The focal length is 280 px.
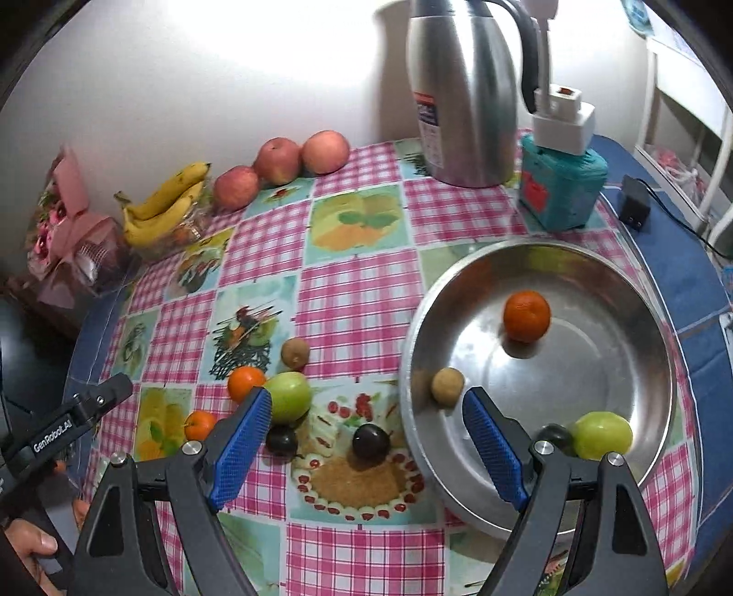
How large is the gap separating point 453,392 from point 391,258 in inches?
5.80

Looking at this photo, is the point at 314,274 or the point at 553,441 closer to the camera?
the point at 553,441

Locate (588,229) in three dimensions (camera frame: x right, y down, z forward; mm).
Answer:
(254, -98, 234)

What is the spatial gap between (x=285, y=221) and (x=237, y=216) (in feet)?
0.396

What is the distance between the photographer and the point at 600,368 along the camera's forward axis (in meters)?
0.170

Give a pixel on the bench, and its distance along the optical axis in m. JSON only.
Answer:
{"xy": [358, 293], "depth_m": 0.266}

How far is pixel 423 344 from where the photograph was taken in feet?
0.652

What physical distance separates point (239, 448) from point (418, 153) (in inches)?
16.71

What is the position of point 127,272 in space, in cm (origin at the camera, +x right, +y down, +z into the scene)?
(-54.4, -9.8, 46.5)

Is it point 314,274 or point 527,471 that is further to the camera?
point 314,274

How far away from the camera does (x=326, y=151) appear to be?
352mm

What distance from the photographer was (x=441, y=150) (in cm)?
27.8

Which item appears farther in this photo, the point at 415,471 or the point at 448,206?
the point at 448,206

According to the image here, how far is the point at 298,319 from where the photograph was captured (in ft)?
0.880

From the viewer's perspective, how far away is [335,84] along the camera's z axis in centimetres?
31.9

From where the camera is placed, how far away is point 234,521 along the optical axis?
181mm

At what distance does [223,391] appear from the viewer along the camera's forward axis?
9.92 inches

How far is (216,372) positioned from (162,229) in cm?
29.0
